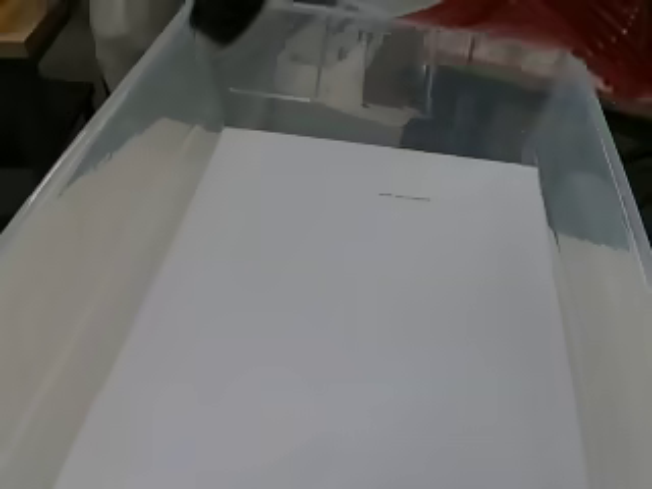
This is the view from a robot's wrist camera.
- pixel (316, 382) observed depth: 0.30 meters
- viewer distance to pixel (239, 416): 0.28 meters
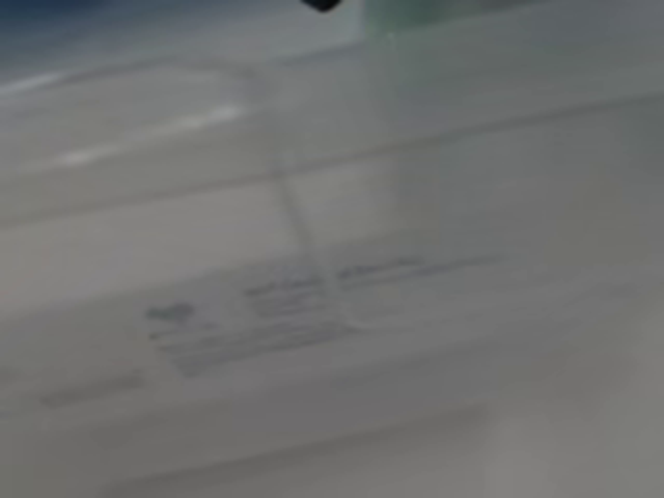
- pixel (399, 436) observed depth: 0.24 meters
- viewer distance to pixel (330, 463): 0.24 meters
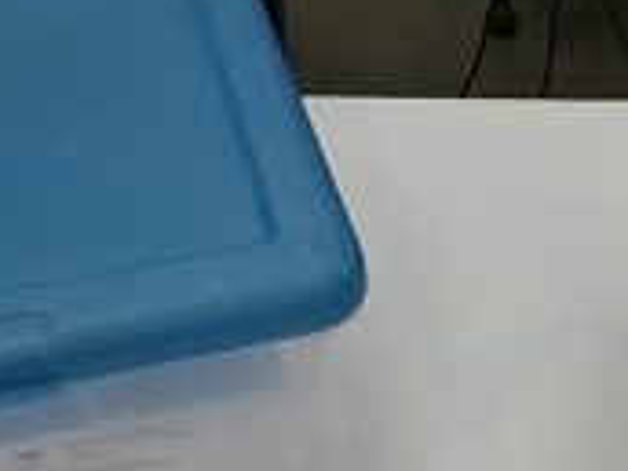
- pixel (560, 345) observed depth: 0.62 meters
- viewer distance to pixel (542, 429): 0.58 meters
